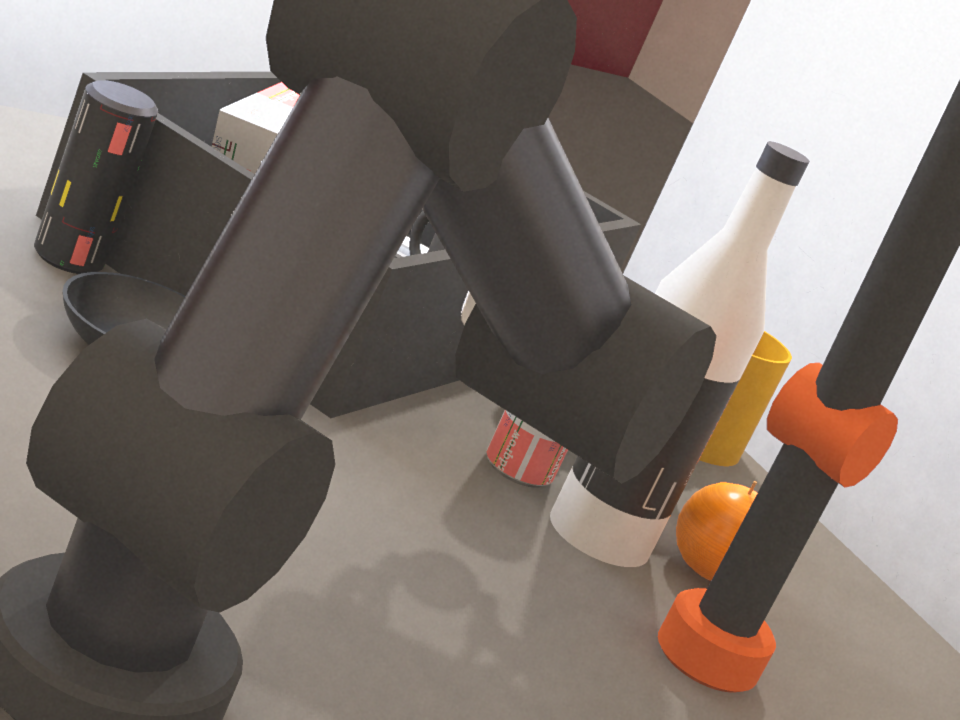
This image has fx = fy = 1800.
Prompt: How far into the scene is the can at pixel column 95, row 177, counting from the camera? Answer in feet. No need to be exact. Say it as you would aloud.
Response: four feet

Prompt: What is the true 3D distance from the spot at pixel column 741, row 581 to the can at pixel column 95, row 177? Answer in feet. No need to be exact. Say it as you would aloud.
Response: two feet

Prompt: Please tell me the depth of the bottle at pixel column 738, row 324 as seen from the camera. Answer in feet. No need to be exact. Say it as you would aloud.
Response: four feet

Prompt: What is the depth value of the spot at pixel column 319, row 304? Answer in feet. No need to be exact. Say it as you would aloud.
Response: three feet

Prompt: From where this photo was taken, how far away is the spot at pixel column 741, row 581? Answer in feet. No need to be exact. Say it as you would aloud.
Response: four feet

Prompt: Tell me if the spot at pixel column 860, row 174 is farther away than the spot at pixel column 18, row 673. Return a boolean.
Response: true

